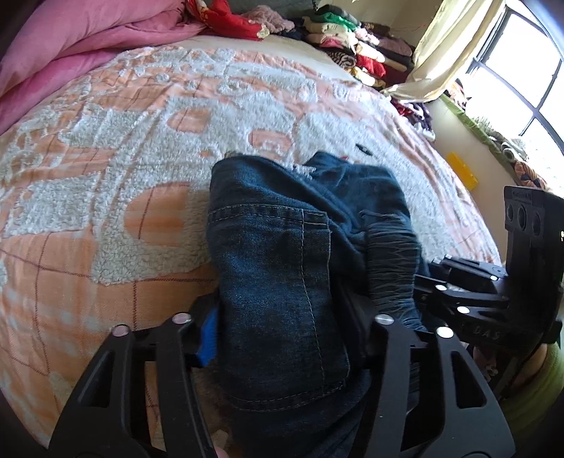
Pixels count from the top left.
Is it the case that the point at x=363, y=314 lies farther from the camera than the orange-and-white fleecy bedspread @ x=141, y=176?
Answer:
no
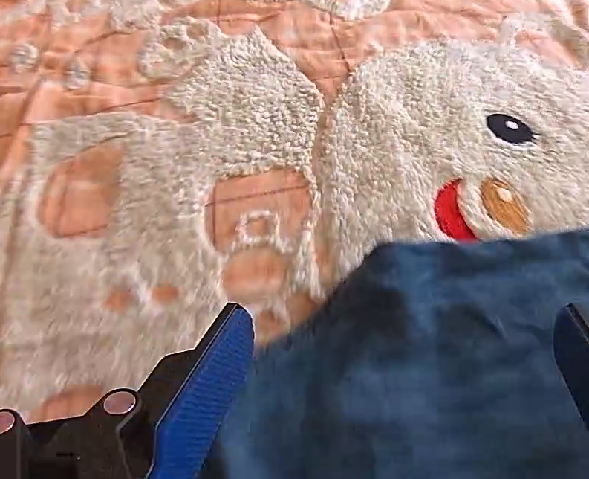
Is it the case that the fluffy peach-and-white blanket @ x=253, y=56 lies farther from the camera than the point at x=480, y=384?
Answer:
yes
